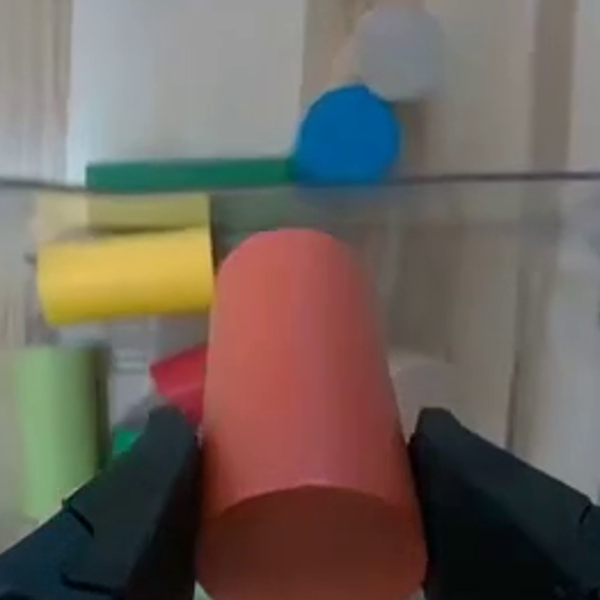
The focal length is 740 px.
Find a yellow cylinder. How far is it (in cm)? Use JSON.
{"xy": [138, 275], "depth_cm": 25.3}
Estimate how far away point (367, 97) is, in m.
0.223
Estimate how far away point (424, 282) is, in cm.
28.8
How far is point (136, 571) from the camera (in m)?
0.063
